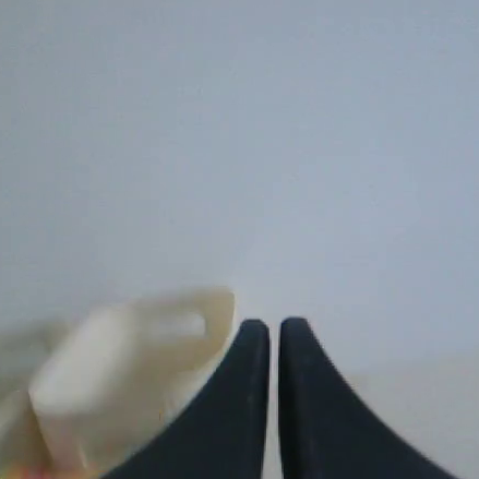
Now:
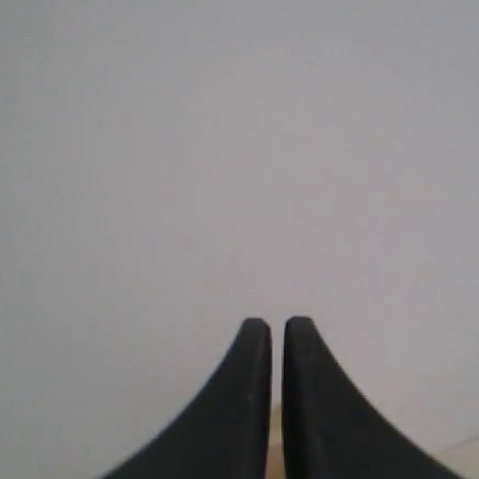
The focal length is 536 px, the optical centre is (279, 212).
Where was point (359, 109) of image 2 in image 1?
[318, 24]
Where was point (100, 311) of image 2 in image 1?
[23, 151]
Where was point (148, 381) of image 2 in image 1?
[51, 235]
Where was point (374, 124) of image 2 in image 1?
[328, 43]
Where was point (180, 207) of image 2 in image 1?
[129, 69]
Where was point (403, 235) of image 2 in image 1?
[328, 155]
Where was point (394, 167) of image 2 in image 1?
[336, 89]
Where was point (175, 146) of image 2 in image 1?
[140, 8]
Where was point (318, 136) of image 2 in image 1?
[275, 39]
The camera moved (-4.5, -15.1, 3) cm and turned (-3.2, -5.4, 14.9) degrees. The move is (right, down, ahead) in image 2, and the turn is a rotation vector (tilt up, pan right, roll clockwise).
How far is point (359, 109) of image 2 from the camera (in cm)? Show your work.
In image 1: (318, 24)
Lens distortion: small
With the camera's turn undone = (318, 24) rotated by (3.2, 5.4, -14.9) degrees = (315, -22)
Parallax in y = -22 − 109 = -131 px
Pixels from centre = -22 − 212 = -234 px
Depth = (focal length × move down − pixels from centre × move ahead) / parallax = (536 × (-15.1) − (-234) × 3) / (-131) = (-8093.6 − (-702)) / (-131) = -7391.6 / (-131) = 56.4 cm
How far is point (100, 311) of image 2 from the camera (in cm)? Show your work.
In image 1: (23, 151)
Lens distortion: small
With the camera's turn undone = (23, 151) rotated by (3.2, 5.4, -14.9) degrees = (71, 183)
Parallax in y = 183 − 311 = -128 px
Pixels from centre = 183 − 212 = -29 px
Depth = (focal length × move down − pixels from centre × move ahead) / parallax = (536 × (-15.1) − (-29) × 3) / (-128) = (-8093.6 − (-87)) / (-128) = -8006.6 / (-128) = 62.6 cm
